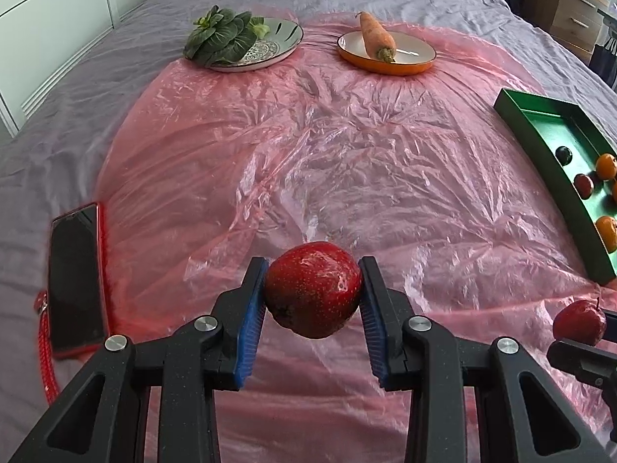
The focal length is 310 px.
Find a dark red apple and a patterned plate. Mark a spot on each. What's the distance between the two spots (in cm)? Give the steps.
Dark red apple: at (312, 289), depth ≈ 9.3 cm
Patterned plate: at (278, 43), depth ≈ 51.5 cm
Gap in the image plane ≈ 30.2 cm
Depth gap = 51.5 - 9.3 = 42.2 cm
Total distance = sqrt(gap in the image plane^2 + depth gap^2) = sqrt(30.2^2 + 42.2^2) = 51.9 cm
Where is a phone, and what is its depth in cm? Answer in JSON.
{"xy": [75, 278], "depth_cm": 21.6}
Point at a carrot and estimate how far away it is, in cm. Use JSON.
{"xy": [377, 35], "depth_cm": 43.4}
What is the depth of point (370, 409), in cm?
15.8
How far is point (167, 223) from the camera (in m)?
0.25
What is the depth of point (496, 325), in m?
0.19
